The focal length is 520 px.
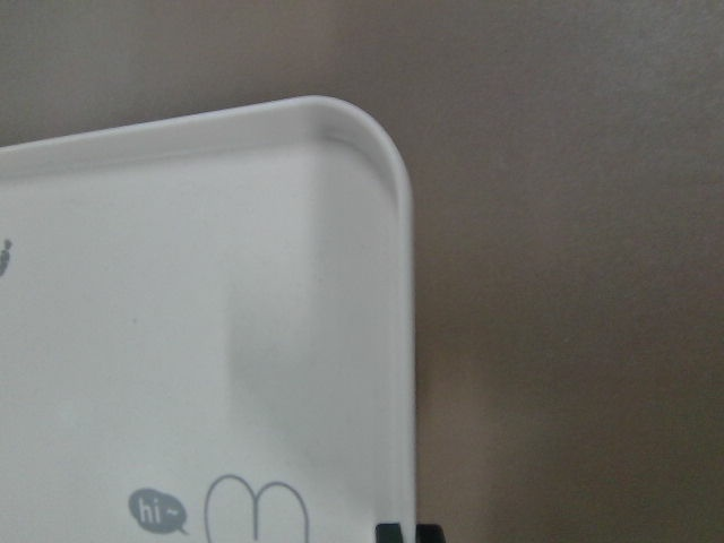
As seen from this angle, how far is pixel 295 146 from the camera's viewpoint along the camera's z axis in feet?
0.678

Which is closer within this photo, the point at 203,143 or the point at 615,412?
the point at 615,412

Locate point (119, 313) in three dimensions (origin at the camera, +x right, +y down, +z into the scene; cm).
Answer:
(-10.6, 1.9, 22.7)

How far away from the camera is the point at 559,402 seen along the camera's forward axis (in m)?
0.202

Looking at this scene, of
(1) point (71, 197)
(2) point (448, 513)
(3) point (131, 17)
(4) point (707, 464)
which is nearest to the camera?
(4) point (707, 464)

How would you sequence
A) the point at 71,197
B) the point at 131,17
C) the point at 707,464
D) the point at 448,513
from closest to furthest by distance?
the point at 707,464
the point at 448,513
the point at 71,197
the point at 131,17

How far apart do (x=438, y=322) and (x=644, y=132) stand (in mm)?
108

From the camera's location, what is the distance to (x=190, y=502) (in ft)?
0.690

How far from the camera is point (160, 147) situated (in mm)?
222

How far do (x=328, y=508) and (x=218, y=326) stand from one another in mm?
82

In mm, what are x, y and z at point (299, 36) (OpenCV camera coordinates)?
(-32, -116, 261)

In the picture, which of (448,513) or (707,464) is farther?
(448,513)

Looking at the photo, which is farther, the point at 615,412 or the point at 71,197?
the point at 71,197

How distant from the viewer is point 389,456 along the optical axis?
0.181 metres

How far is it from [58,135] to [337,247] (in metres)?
0.230

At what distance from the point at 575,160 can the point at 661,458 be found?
4.54 inches

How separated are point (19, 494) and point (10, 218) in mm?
131

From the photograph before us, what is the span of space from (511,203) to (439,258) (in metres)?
0.037

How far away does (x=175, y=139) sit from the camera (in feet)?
0.710

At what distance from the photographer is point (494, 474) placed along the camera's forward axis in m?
0.209

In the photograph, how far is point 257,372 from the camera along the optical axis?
206 millimetres

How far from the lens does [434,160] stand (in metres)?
0.229

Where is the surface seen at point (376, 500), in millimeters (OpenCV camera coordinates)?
(4, 81, 184)
